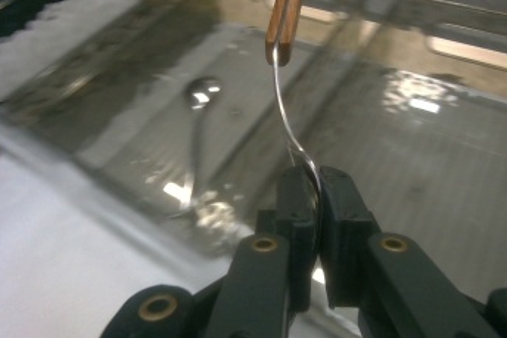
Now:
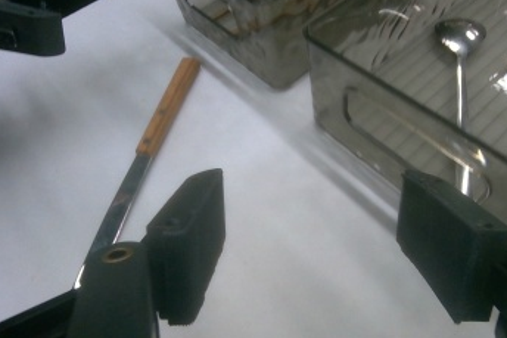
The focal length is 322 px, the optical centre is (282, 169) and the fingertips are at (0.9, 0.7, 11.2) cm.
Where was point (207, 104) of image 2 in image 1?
[1, 185]
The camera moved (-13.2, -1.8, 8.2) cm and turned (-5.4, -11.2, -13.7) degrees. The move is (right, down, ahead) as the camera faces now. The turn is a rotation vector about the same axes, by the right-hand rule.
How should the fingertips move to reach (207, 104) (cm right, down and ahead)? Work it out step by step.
Match in image 1: (1, 185)
Lens distortion: small
Corrected for the turn = (1, 185) rotated by (5.4, 11.2, 13.7) degrees = (101, 103)
Shift in x = 101 - 207 = -106 px
Pixels from centre = 101 - 282 = -181 px
Depth = (focal length * move right - pixels from centre * move ahead) / shift = (322 * (-13.2) - (-181) * 8.2) / (-106) = (-4250.4 - (-1484.2)) / (-106) = -2766.2 / (-106) = 26.1 cm
Right of the camera = (x - centre x) * depth / focal length = (207 - 282) * 26.1 / 322 = -6.1 cm
Down from the camera = (y - centre y) * depth / focal length = (104 - 169) * 26.1 / 322 = -5.3 cm
From the fingertips = (right, down, depth) - fingertips = (-6.1, -5.3, 26.1) - (0.9, 0.7, 11.2) = (-7.0, -6.0, 14.9) cm
Would closing now pinch that exact spot? no
